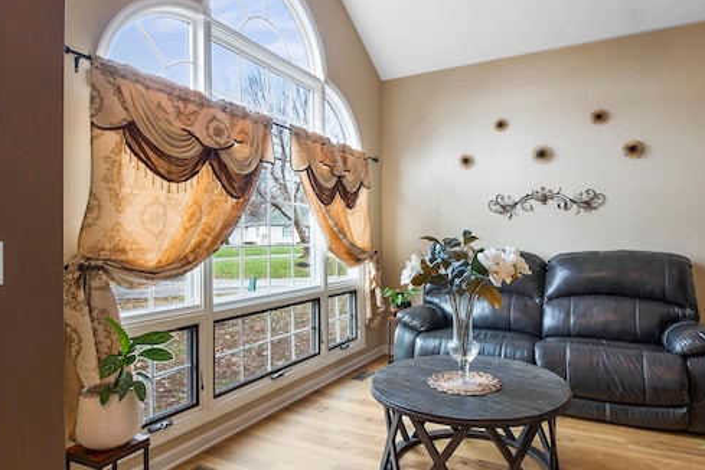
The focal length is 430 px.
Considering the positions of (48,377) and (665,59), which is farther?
(665,59)

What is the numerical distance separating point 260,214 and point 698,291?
3614mm

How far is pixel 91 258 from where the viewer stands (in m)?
2.01

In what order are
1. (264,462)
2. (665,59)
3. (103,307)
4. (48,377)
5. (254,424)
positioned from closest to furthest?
(48,377) < (103,307) < (264,462) < (254,424) < (665,59)

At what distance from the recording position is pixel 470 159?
4365 millimetres

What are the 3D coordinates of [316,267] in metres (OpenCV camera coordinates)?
(-0.31, 0.29, 3.79)

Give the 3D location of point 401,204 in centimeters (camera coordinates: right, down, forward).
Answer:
(56, -34, 475)

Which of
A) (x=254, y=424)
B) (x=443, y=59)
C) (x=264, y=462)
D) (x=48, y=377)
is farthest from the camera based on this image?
(x=443, y=59)

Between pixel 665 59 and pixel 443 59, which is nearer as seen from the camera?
pixel 665 59

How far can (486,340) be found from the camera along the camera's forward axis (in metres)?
3.25

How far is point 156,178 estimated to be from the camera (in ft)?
7.56

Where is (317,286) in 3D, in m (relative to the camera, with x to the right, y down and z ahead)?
(-0.29, 0.46, 3.75)

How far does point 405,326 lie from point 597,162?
90.4 inches

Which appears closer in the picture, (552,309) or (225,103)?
(225,103)

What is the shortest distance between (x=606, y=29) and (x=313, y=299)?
11.5 ft

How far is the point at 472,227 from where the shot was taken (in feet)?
14.2

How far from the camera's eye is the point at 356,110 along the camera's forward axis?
4.42 m

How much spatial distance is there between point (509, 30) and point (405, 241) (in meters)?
2.28

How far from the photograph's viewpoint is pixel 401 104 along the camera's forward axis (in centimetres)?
480

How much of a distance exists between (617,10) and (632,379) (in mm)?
3025

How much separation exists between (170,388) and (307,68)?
2.72 metres

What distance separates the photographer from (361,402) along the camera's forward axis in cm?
330

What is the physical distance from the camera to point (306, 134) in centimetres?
336
